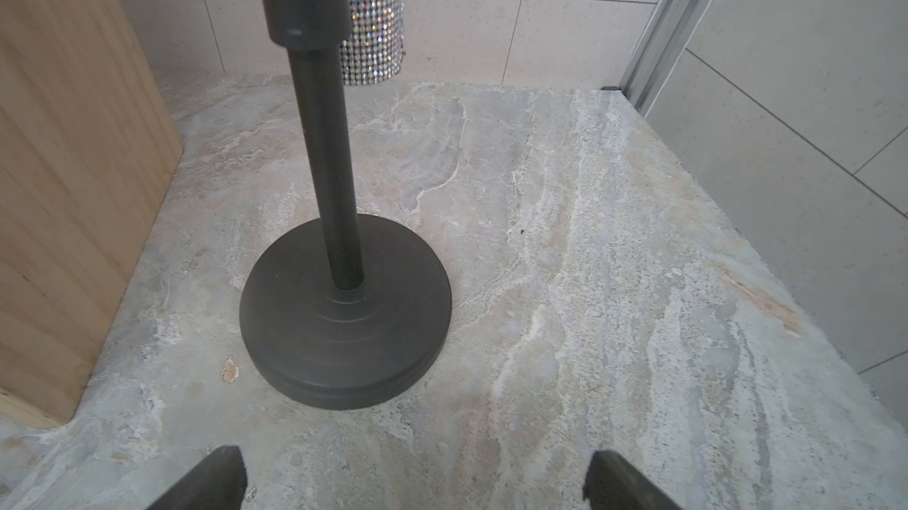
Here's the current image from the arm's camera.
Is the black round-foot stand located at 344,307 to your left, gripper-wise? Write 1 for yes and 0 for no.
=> 1
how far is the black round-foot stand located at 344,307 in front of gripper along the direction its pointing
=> About 9.1 cm.
